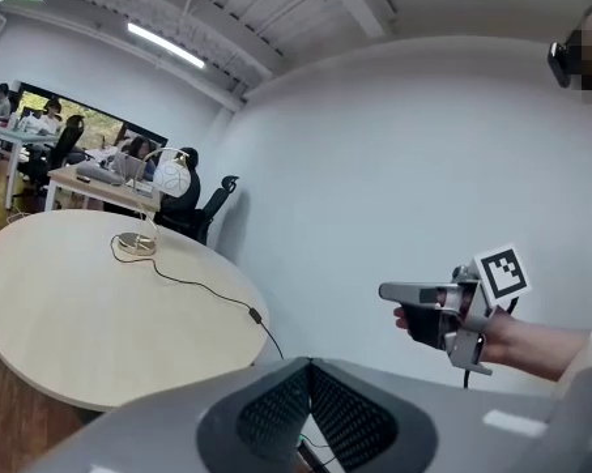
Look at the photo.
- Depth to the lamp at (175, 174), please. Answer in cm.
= 60.7
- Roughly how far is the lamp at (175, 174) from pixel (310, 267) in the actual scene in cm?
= 79.0
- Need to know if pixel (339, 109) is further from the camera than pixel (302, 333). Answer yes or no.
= Yes.
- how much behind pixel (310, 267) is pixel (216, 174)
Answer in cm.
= 167.6
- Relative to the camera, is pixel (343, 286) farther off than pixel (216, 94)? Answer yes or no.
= No.
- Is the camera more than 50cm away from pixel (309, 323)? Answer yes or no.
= Yes.
